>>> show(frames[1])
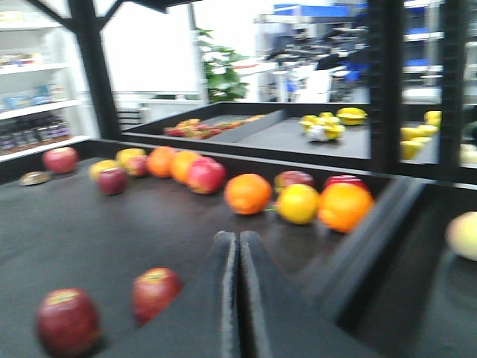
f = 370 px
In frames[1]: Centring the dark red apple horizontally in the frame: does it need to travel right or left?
right

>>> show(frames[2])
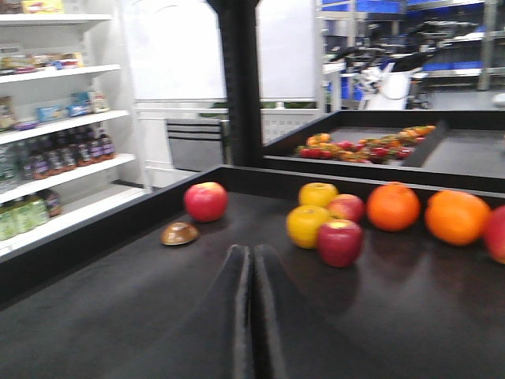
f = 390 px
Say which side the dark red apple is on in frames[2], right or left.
right

